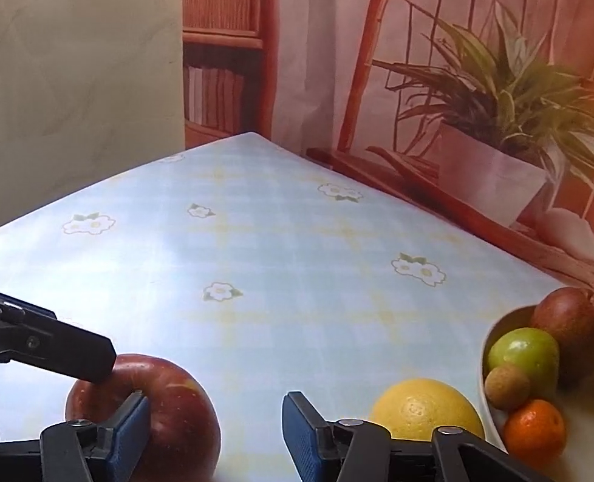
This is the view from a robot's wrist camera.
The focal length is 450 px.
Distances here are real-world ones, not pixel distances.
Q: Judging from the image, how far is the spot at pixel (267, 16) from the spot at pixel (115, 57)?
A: 419 millimetres
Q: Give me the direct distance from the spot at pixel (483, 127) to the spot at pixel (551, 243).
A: 154 millimetres
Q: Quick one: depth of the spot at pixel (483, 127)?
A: 488 millimetres
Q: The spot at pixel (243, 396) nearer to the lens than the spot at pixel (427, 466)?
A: no
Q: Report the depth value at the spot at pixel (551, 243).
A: 478 millimetres
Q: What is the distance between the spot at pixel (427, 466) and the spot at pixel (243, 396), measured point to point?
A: 166 millimetres
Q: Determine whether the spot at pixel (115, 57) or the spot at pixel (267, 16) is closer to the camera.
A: the spot at pixel (267, 16)
